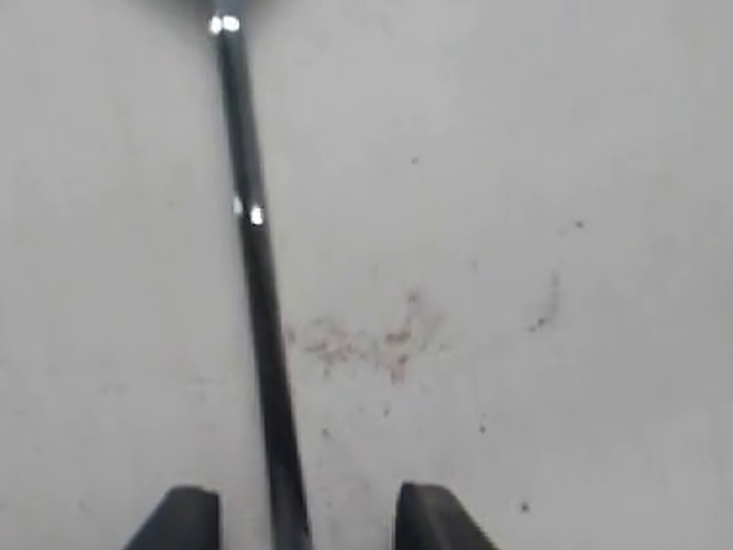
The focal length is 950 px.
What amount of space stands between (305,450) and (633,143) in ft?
0.21

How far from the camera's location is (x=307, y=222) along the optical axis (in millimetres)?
128

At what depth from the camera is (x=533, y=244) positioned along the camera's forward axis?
0.14m

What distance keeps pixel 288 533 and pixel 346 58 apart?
6.8cm

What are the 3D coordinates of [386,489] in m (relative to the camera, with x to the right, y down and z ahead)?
(0.003, 0.032, 0.141)

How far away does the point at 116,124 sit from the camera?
12.0 cm

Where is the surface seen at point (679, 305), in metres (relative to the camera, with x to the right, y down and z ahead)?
(0.046, 0.005, 0.142)

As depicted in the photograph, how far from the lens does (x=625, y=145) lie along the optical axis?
0.441 feet

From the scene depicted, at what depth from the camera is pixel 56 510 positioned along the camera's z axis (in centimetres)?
13.1

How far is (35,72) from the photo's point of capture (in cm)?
11.7

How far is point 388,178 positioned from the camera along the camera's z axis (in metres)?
0.13

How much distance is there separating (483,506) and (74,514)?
0.06 meters

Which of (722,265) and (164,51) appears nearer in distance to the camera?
(164,51)

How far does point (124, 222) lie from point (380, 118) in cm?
3.6

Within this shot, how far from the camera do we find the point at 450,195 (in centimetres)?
13.1

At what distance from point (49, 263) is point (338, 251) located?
0.126ft

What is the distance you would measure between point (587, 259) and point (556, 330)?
0.01 m

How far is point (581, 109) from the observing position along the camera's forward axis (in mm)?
132

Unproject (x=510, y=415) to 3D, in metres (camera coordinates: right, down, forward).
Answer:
(0.021, 0.021, 0.142)
